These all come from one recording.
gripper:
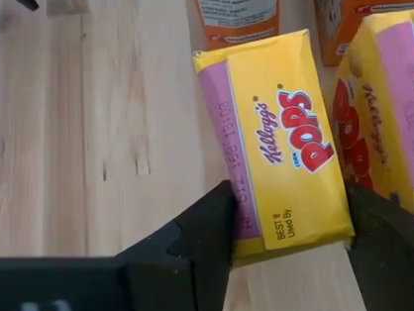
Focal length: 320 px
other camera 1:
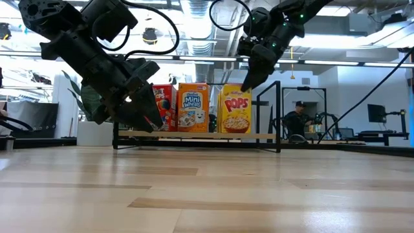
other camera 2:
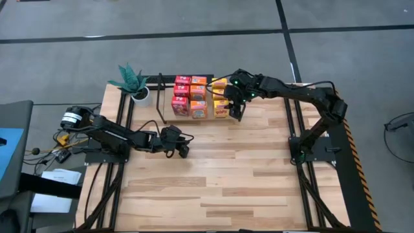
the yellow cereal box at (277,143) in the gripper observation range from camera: 9 cm
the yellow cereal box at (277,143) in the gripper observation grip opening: 3 cm
